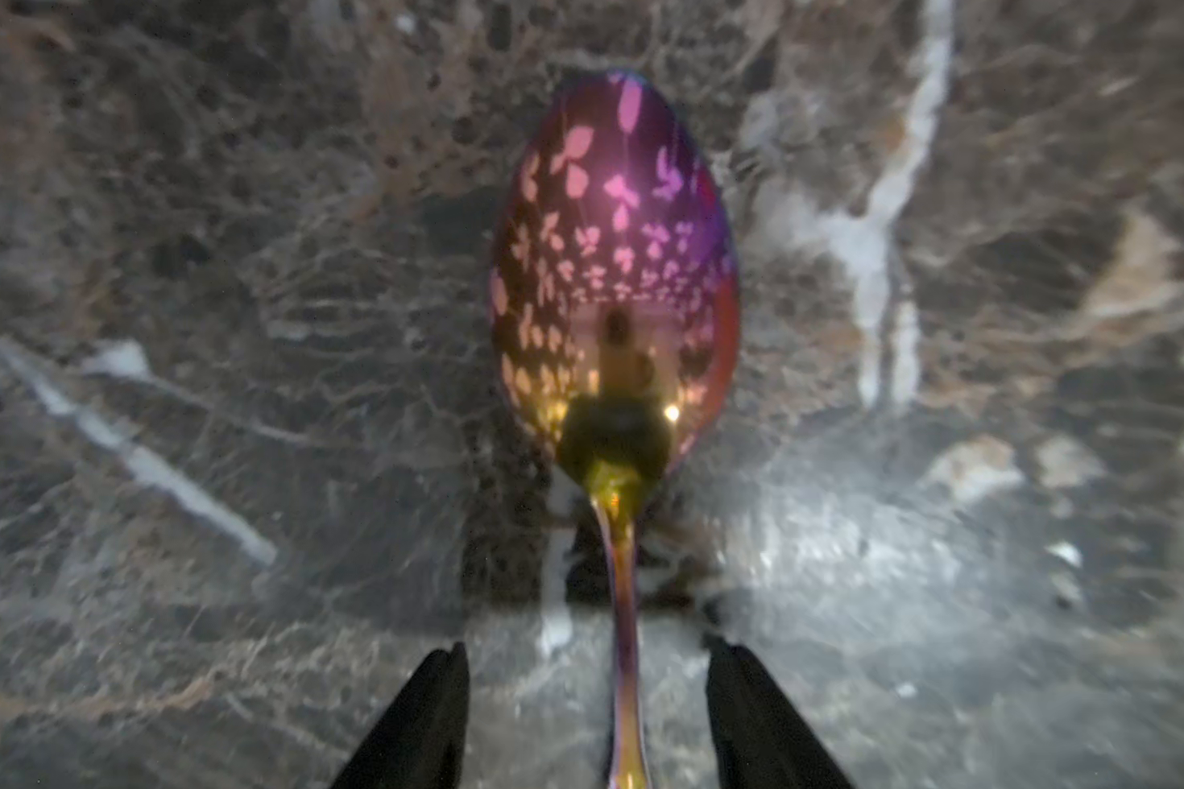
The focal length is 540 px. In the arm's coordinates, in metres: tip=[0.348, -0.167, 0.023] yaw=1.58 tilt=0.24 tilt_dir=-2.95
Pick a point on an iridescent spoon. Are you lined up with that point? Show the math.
Iridescent spoon: pixel (616, 261)
Where the gripper would land: (580, 638)
Gap right in the image ≈ 0.006 m
Gap up in the image ≈ 0.067 m
Image right, in the arm's axes = (cos(yaw), sin(yaw)) = (cos(1.58), sin(1.58)) = (-0.009, 1.000)
Image up, in the arm's axes = (-sin(yaw), cos(yaw)) = (-1.000, -0.009)
Move = gap right × image right + gap up × image up = 0.006 × (-0.009, 1.000) + 0.067 × (-1.000, -0.009) = (-0.067, 0.005) m
New position = tip + move = (0.348, -0.167) + (-0.067, 0.005) = (0.281, -0.162) m
Length of the move = √((-0.067)² + 0.005²) = 0.067 m
Lined up (within 0.02 m)? 0.067 ≥ 0.02, so no
